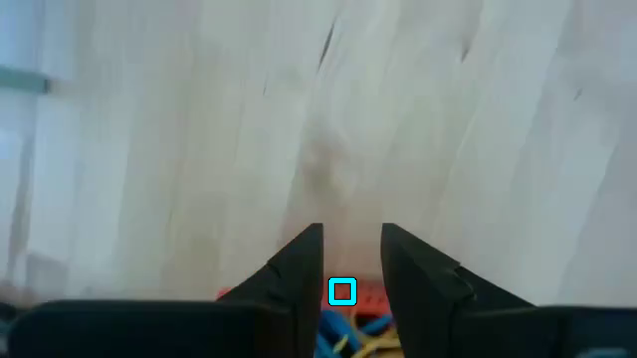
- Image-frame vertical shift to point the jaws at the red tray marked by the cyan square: down
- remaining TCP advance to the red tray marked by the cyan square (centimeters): 9
